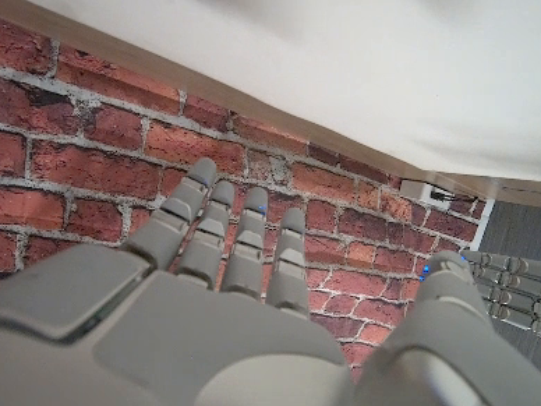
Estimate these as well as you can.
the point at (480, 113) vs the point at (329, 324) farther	The point at (329, 324)
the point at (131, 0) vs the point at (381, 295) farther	The point at (381, 295)
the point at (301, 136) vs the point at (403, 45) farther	The point at (301, 136)
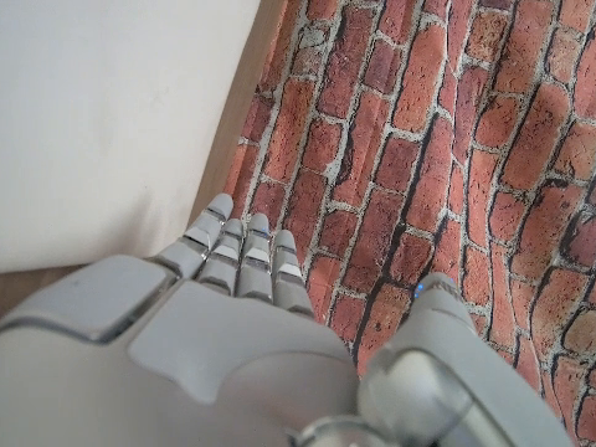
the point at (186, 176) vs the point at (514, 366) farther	The point at (514, 366)
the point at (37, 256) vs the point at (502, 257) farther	The point at (502, 257)
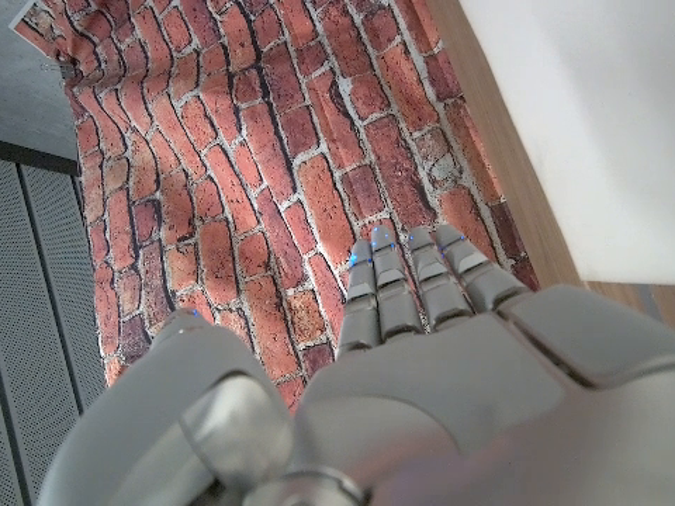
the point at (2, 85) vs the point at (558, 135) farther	The point at (2, 85)
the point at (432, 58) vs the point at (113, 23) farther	The point at (113, 23)
